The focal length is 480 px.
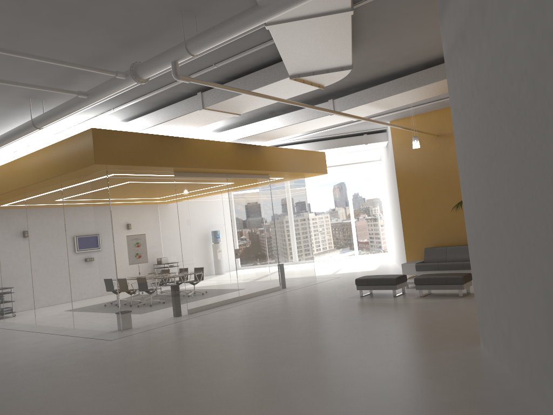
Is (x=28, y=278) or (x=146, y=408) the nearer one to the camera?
(x=146, y=408)

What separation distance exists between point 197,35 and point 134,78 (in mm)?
1309

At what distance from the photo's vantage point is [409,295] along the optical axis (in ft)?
33.4

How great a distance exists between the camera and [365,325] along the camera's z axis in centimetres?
776

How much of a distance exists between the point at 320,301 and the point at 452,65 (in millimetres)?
6421

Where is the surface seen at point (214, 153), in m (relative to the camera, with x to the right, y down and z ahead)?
(-1.49, -1.28, 11.42)

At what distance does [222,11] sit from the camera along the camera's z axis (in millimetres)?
6038

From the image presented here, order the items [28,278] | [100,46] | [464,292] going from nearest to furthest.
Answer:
[100,46] → [464,292] → [28,278]

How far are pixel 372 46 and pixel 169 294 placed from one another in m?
6.61

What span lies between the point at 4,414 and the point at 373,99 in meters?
7.92

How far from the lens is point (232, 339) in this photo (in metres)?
7.79

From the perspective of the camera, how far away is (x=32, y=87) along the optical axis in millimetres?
6710

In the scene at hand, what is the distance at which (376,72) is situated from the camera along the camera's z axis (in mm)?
9220

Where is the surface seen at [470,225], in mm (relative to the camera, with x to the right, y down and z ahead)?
(2317, 216, 5716)

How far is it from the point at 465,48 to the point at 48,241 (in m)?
10.0

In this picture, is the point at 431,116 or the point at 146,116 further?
the point at 431,116

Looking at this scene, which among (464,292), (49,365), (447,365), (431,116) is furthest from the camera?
(431,116)

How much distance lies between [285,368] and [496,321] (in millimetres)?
2469

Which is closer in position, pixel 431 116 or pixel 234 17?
pixel 234 17

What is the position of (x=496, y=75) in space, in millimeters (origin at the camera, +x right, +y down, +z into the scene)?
(1912, -1145, 4172)

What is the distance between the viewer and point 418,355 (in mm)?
5800

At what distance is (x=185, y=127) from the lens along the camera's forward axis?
10.3 meters

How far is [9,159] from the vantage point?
535 inches
